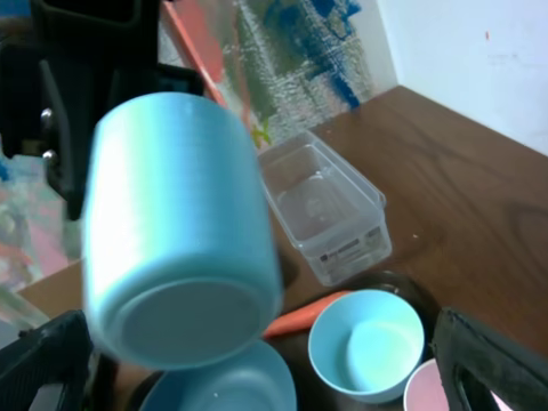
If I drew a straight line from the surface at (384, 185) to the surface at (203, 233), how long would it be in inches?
It comes to 23.0 inches.
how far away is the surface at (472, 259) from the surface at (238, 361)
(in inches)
About 12.4 inches, straight-line.
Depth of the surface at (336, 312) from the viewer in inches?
That's 17.1 inches.
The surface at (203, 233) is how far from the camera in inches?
4.1 inches, roughly.
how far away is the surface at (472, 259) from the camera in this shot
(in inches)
About 18.1 inches.
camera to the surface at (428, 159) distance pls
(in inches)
25.6 inches from the camera.
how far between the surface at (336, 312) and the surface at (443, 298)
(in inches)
It's about 5.0 inches.
